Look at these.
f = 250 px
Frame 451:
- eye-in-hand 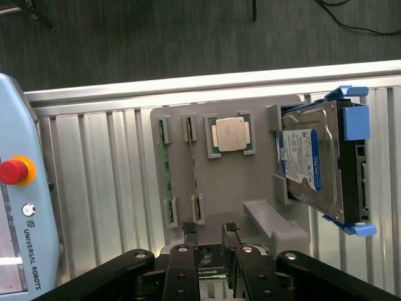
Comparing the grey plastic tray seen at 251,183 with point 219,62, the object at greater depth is point 219,62.
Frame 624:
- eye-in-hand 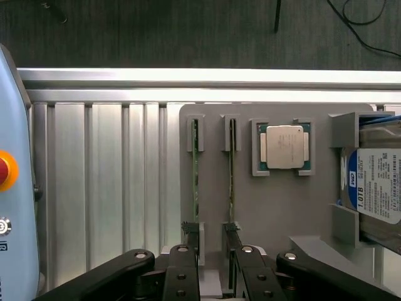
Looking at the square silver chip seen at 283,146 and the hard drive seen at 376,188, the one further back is the square silver chip.
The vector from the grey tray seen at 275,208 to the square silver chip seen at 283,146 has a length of 66 mm.
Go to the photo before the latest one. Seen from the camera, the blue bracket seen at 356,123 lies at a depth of 189 mm.
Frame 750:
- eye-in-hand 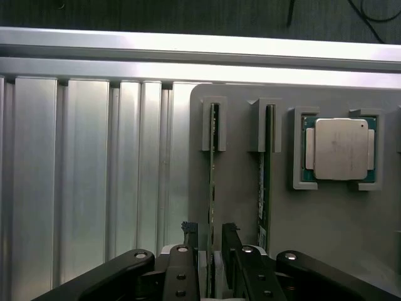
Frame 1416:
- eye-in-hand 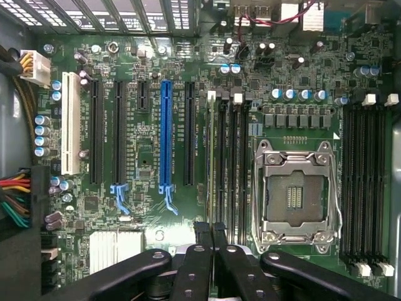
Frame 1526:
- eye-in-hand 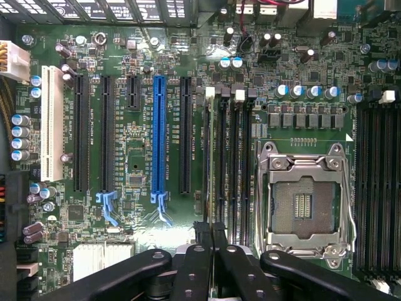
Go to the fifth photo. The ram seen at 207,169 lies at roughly 197 mm from the camera.
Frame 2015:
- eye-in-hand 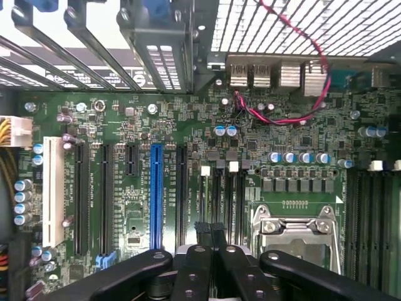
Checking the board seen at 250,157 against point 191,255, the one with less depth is point 191,255.
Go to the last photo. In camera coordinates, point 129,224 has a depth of 205 mm.
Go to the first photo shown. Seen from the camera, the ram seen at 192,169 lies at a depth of 339 mm.
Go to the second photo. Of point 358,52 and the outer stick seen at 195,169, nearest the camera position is the outer stick seen at 195,169.
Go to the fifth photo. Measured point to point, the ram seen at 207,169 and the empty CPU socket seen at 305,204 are 84 mm apart.
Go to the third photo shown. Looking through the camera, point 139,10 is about 1004 mm away.
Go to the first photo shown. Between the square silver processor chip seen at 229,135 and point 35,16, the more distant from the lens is point 35,16.
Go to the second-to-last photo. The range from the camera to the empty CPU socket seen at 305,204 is 198 mm.
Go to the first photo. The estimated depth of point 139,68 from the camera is 1149 mm.
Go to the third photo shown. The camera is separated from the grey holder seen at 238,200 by 181 mm.
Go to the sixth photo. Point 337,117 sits 209 mm from the camera.
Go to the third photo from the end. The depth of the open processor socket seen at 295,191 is 221 mm.
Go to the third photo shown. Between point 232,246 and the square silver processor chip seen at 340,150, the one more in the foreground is point 232,246.
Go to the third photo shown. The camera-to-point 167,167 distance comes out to 189 mm.
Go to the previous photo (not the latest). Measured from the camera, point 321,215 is 198 mm away.
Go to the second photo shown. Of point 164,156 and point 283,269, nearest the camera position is point 283,269.
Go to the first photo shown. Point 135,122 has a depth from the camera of 345 mm.
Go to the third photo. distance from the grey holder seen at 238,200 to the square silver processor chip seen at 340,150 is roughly 79 mm
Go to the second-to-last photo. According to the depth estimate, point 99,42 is 195 mm from the camera.
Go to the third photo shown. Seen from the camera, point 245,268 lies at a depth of 89 mm.
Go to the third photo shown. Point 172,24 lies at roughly 1011 mm from the camera.
